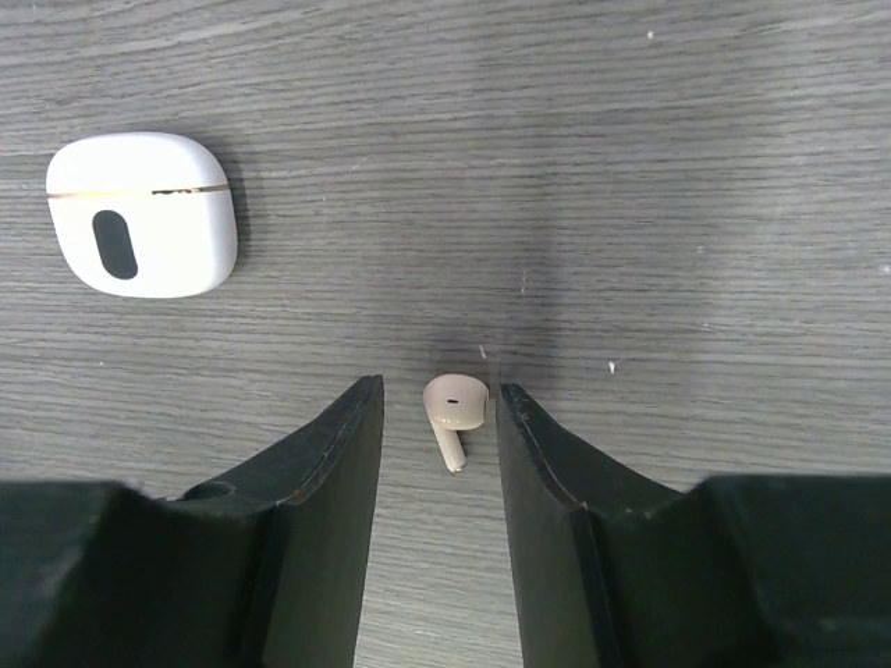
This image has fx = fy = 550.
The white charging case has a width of 4.9 cm.
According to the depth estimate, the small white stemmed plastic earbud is 14.6 cm from the camera.
